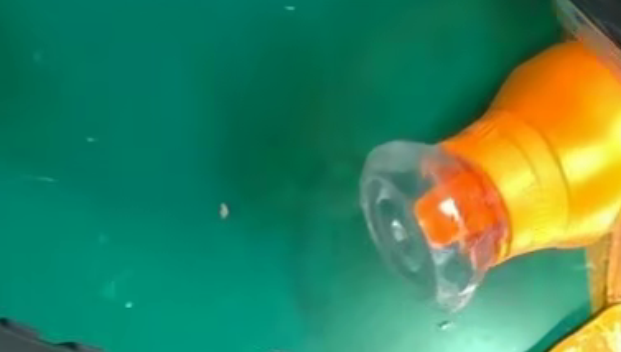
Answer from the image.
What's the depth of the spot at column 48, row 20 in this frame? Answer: Roughly 0.200 m.
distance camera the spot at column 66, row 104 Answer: Roughly 0.211 m.
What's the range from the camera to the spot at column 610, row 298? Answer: Roughly 0.398 m.
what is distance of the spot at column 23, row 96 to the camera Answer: Roughly 0.204 m.
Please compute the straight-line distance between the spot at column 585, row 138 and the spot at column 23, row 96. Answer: Roughly 0.175 m.
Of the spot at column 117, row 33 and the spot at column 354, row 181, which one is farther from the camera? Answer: The spot at column 354, row 181.
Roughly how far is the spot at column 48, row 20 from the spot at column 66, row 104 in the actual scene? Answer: Roughly 0.024 m.
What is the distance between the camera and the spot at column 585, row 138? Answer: Roughly 0.236 m.
